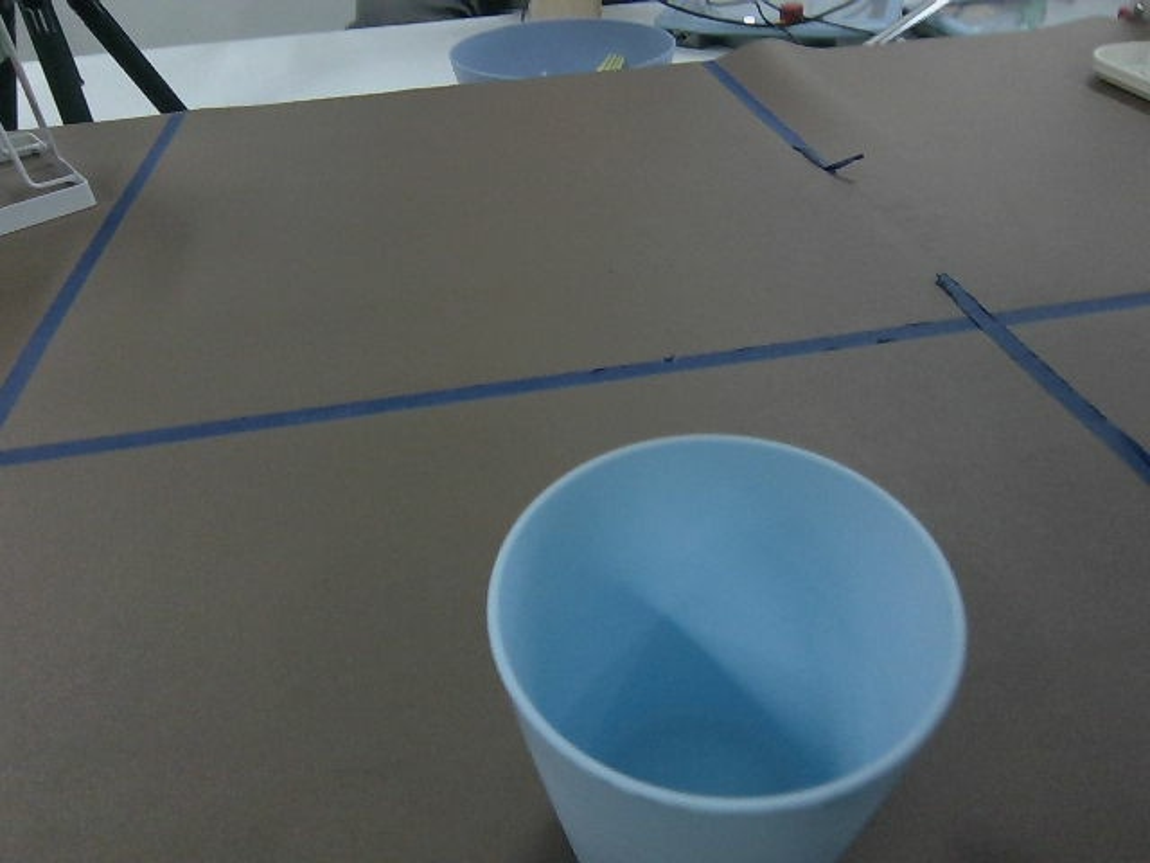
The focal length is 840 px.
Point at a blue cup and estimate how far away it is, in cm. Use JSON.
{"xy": [726, 648], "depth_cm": 18.8}
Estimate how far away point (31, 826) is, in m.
0.198
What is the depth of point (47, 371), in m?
0.351
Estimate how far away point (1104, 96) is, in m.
0.554
